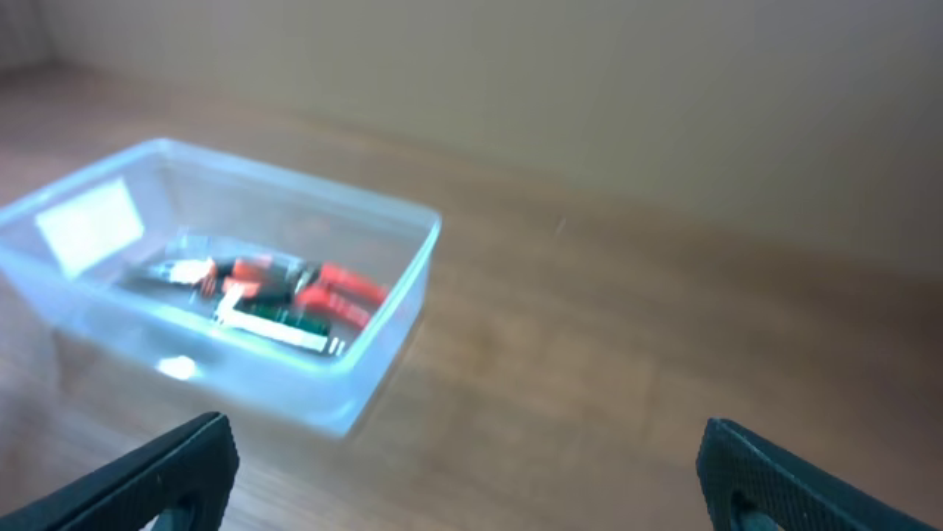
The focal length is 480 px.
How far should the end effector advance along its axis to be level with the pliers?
0.327m.

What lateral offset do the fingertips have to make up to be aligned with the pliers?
Left: 0.160m.

